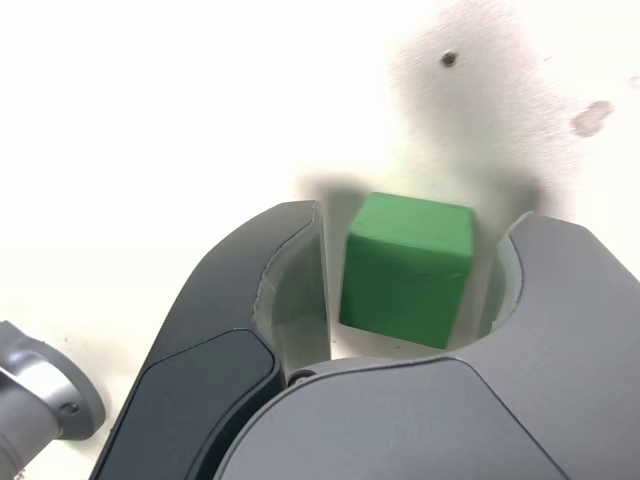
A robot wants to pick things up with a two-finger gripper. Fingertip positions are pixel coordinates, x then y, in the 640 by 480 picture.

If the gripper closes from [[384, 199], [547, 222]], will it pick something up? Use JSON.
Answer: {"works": false, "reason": "finger_hits_object"}

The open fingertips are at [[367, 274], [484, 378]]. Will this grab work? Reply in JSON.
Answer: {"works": false, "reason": "finger_hits_object"}

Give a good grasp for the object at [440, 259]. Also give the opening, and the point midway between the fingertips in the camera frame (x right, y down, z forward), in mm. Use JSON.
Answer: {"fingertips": [[333, 234], [491, 265]], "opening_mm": 63, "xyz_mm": [36, 3, 155]}

